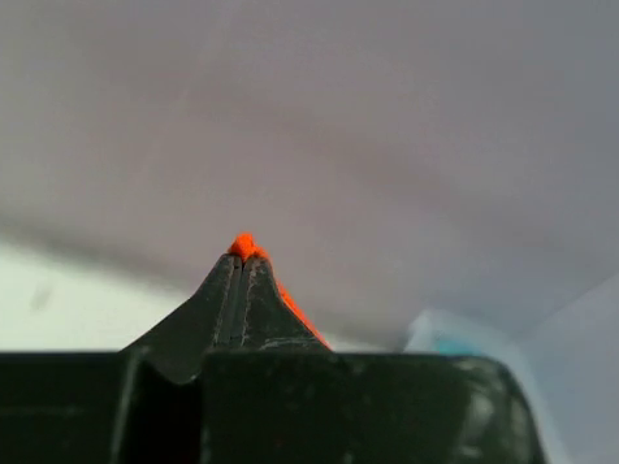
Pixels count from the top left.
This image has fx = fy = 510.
[request] Pixel x=316, y=211 — depth (cm)? Answer in JSON.
[reply] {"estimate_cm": 75.1}
[request] Who's closer to the camera, pixel x=107, y=260 or pixel x=584, y=46? Answer in JSON.
[reply] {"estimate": "pixel x=584, y=46"}
[request] In terms of distance from the camera, does pixel x=614, y=415 exceed pixel x=122, y=165? Answer in JSON.
[reply] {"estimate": true}
[request] Does pixel x=277, y=216 lie beyond 40 cm of the camera? Answer in JSON.
[reply] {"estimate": true}
[request] Distance of pixel x=614, y=415 relative to pixel x=584, y=46 (cm)? Answer in JSON.
[reply] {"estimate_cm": 61.5}
